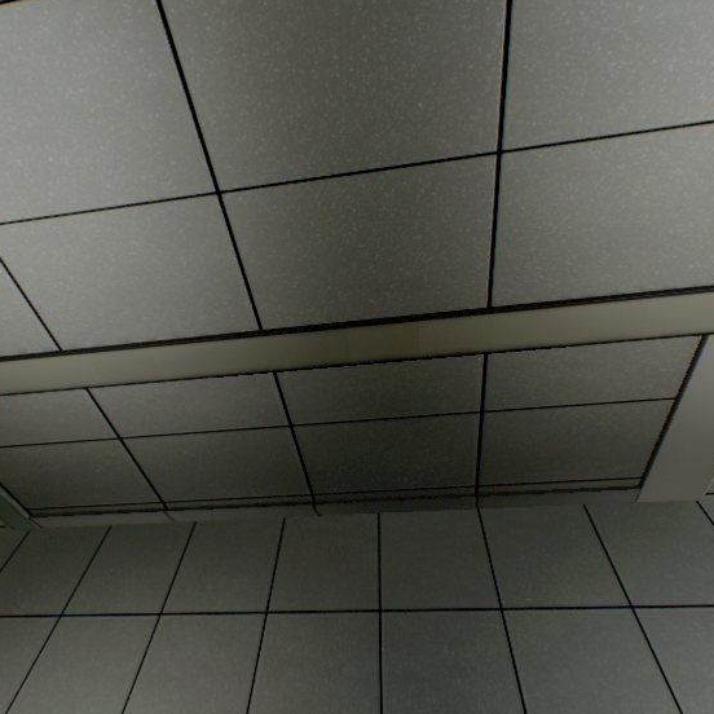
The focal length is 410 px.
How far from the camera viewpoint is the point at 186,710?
1.52 m

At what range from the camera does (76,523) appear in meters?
2.28

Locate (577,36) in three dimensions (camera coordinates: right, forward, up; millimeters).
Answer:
(526, 1022, 762)

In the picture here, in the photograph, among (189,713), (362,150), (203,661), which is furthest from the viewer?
(203,661)

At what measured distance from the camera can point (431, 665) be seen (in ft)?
5.09

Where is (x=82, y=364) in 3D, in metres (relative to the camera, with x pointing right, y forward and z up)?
(-1.07, 1.59, -0.03)

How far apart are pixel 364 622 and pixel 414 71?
194cm

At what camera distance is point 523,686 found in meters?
1.47

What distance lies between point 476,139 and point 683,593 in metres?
1.89

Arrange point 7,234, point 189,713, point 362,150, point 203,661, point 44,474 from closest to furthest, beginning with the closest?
point 362,150 → point 7,234 → point 189,713 → point 203,661 → point 44,474

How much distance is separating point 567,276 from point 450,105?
65 cm

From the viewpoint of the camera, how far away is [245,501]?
7.00 feet

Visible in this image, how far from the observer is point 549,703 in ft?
4.66

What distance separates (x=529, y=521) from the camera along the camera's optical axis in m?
1.98

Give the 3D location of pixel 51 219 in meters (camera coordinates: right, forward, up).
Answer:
(-0.97, 1.31, 0.43)

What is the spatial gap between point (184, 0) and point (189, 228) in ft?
1.81

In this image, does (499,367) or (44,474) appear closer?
(499,367)

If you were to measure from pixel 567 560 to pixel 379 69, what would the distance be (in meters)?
1.98

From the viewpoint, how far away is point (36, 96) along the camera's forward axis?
112 cm

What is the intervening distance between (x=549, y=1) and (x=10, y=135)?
145cm

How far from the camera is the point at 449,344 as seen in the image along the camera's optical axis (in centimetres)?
148

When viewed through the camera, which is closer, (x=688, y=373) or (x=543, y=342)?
(x=543, y=342)

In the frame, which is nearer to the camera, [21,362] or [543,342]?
[543,342]
